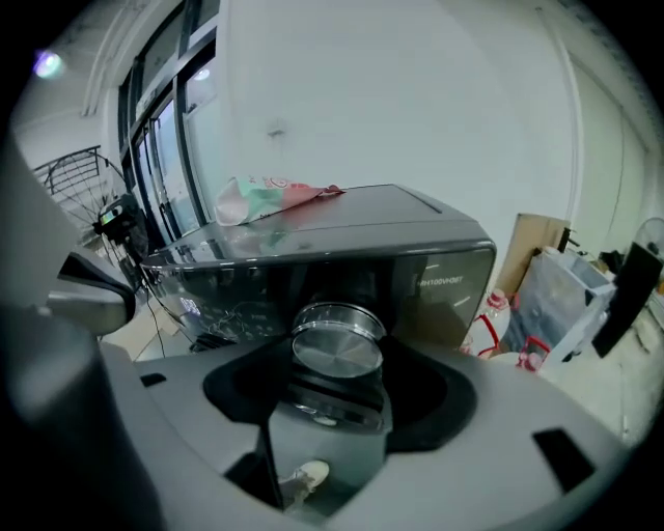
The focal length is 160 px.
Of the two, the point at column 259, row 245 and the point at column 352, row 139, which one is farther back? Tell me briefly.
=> The point at column 352, row 139.
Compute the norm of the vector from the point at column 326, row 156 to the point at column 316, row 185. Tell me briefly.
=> Somewhere around 156 millimeters.
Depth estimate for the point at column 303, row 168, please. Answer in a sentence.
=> That's 738 millimeters.
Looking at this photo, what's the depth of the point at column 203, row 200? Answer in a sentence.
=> That's 1288 millimeters.
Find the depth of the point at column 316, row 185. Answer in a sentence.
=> It's about 772 millimeters away.
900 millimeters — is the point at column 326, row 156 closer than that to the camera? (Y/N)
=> Y
